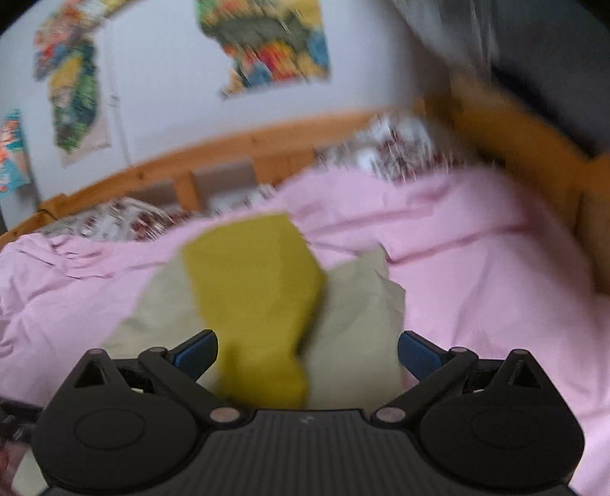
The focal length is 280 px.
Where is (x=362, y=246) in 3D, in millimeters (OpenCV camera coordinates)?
(52, -17, 270)

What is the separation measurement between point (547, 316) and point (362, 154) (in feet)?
0.987

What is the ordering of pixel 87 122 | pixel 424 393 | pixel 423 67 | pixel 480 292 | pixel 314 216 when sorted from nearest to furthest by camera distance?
1. pixel 424 393
2. pixel 480 292
3. pixel 314 216
4. pixel 423 67
5. pixel 87 122

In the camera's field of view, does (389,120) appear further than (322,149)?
No

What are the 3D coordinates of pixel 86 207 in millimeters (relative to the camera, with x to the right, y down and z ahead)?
(-599, -153, 577)

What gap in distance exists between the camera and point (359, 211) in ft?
0.924

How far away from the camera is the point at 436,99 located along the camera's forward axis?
41.6 centimetres

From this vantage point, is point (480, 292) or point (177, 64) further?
point (177, 64)

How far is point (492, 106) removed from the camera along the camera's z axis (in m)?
0.274

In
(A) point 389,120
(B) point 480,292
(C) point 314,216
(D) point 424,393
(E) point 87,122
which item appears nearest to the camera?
(D) point 424,393

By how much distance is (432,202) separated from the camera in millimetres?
254

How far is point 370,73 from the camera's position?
0.472 meters

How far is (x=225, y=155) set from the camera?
51.1 cm

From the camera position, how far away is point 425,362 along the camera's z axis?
9.9 centimetres

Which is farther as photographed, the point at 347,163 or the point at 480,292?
the point at 347,163

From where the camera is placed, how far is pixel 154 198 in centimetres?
58.5

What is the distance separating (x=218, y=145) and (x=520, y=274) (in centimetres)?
53.2

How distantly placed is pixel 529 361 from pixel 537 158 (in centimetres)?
25.6

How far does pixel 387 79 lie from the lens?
47.4cm

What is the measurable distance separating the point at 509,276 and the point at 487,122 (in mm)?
243

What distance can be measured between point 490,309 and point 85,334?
0.492 meters

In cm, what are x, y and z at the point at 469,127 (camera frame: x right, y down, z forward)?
(24.3, -20.7, 34.0)
